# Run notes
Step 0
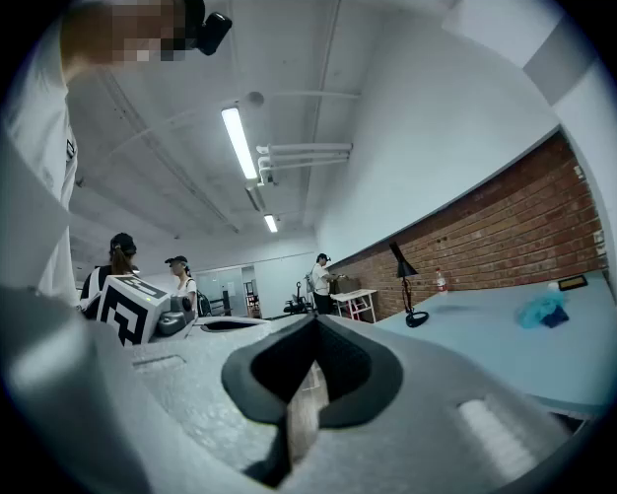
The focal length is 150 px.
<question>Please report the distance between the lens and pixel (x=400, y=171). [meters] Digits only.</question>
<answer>1.13</answer>
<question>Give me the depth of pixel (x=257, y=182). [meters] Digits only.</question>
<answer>2.28</answer>
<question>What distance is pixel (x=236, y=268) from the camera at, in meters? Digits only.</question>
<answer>5.28</answer>
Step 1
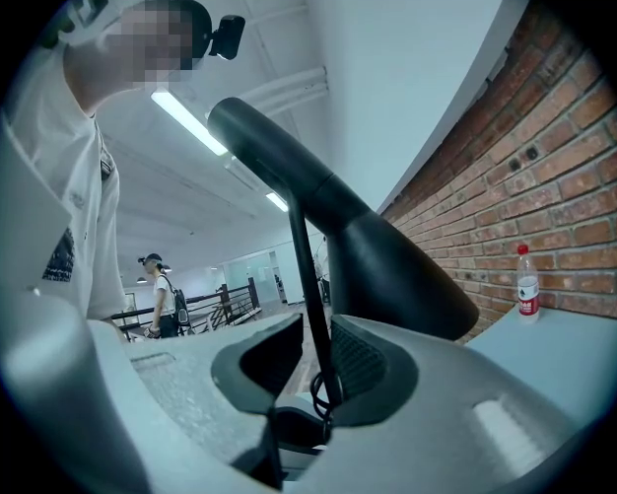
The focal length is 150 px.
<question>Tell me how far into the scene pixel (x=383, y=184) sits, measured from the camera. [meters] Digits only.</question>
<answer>0.90</answer>
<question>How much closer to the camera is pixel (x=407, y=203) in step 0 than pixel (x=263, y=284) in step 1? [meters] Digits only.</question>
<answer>4.23</answer>
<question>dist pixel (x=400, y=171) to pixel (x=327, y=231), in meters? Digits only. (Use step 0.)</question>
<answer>2.77</answer>
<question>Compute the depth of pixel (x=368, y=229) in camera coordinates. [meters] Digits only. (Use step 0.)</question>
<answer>1.92</answer>
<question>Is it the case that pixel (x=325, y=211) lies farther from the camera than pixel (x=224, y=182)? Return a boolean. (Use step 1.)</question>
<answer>False</answer>
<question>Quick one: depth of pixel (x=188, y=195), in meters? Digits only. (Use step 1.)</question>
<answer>2.92</answer>
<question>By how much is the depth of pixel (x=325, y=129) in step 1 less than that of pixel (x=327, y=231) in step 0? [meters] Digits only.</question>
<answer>1.93</answer>
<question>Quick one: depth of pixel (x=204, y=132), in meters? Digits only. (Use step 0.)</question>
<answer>1.60</answer>
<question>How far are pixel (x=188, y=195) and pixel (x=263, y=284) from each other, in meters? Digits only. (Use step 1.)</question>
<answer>3.79</answer>
